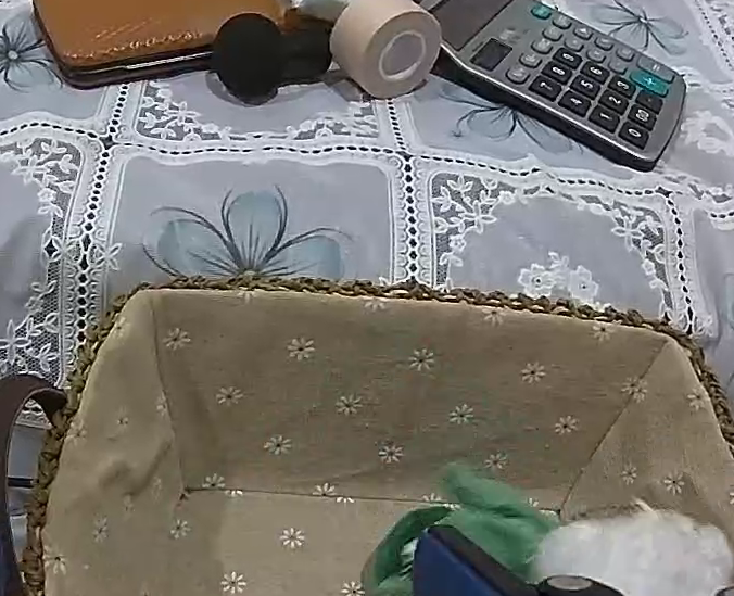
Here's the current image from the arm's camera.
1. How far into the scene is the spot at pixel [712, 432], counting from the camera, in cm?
about 28.5 cm
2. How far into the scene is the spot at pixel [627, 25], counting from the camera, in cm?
about 49.6 cm
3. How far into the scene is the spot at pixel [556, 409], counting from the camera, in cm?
about 32.3 cm
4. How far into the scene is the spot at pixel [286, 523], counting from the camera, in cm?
about 31.5 cm
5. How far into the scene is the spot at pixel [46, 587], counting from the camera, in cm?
about 19.1 cm
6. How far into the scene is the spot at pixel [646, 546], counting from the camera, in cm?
about 23.2 cm
